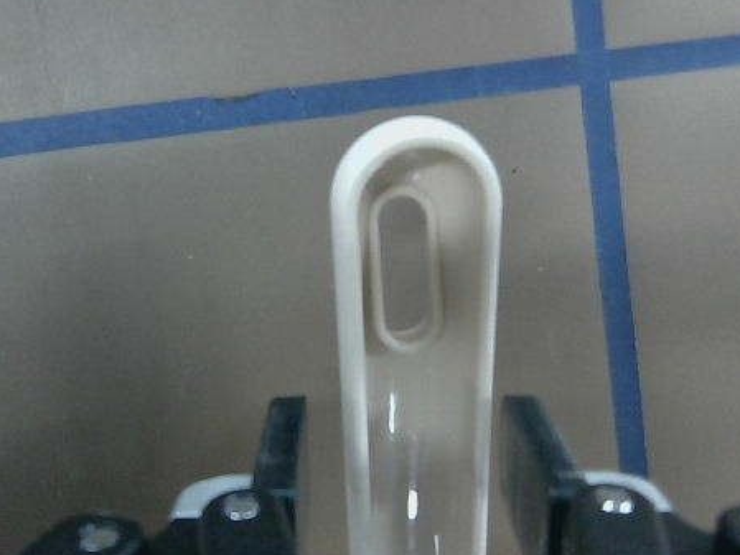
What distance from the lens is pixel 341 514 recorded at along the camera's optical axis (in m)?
0.243

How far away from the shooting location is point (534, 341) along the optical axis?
0.803ft

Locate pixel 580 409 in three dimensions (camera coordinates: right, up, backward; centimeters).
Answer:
(6.7, -4.2, -24.9)

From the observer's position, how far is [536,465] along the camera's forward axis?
12.8 centimetres

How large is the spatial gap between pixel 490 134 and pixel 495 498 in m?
0.115

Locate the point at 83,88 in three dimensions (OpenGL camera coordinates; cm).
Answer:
(-8.3, 5.5, -21.8)

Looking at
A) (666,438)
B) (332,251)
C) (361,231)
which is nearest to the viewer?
(361,231)

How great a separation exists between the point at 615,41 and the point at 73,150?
0.167m

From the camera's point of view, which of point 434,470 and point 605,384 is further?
point 605,384

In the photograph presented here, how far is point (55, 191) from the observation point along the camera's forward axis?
0.724ft

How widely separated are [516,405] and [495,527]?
0.115 meters

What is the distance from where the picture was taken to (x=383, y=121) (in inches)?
9.07

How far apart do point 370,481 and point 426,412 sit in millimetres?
24

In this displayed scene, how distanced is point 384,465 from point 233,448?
5.0 centimetres

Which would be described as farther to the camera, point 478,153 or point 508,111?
point 508,111

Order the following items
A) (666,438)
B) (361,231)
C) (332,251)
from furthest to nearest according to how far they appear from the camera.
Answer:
1. (666,438)
2. (332,251)
3. (361,231)

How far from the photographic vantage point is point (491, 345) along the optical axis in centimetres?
22.2

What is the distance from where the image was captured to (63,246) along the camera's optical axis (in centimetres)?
22.3

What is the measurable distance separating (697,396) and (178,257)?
17.1cm

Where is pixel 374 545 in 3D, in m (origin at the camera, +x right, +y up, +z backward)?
(0.001, -0.075, -0.220)

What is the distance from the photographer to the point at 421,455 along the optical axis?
21.8 cm

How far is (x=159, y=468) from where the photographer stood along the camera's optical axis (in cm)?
23.4
